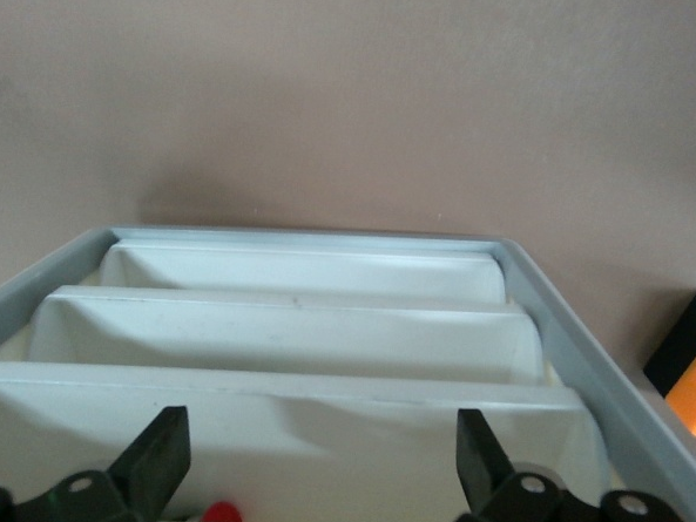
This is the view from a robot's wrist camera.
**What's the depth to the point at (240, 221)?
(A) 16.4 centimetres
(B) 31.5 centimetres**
B

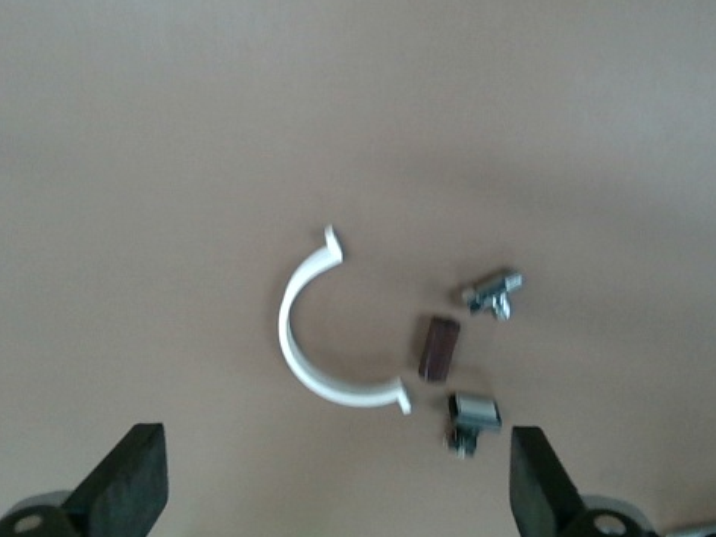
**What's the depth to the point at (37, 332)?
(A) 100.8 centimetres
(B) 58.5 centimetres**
B

